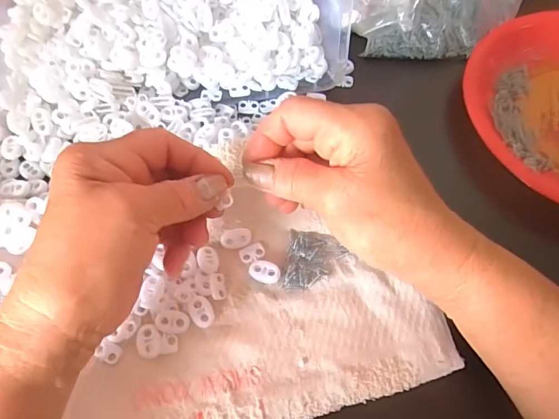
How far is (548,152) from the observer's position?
370 mm

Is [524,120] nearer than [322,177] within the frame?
No

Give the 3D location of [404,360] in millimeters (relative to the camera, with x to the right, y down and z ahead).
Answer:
(81, 98, 284)

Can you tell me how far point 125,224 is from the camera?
7.78 inches

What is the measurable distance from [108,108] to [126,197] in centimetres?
19.2

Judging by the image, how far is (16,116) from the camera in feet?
1.171

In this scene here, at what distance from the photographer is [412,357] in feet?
0.931

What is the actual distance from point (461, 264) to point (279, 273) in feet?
0.428

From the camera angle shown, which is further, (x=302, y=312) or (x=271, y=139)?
(x=302, y=312)

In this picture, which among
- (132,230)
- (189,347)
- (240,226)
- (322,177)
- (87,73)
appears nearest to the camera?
(132,230)

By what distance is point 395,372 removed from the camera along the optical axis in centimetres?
28.1

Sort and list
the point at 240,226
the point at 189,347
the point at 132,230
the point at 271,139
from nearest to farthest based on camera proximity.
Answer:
the point at 132,230, the point at 271,139, the point at 189,347, the point at 240,226

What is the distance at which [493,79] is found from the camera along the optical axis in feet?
1.310

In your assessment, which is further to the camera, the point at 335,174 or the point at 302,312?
the point at 302,312

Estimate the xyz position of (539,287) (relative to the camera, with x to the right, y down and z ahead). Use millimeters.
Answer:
(132, 39, 222)

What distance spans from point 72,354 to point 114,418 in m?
0.082

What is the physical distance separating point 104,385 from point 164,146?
0.158 meters

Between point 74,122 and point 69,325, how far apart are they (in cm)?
21.9

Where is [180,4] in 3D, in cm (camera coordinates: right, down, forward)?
(-8.6, -17.9, 38.1)

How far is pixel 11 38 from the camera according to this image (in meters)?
0.358

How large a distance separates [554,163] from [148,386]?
35.6 centimetres

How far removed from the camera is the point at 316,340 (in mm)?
291

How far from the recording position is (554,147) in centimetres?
37.1
